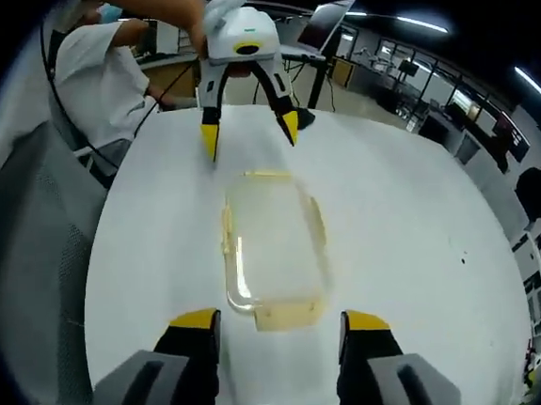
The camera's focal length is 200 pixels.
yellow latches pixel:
<283, 316>
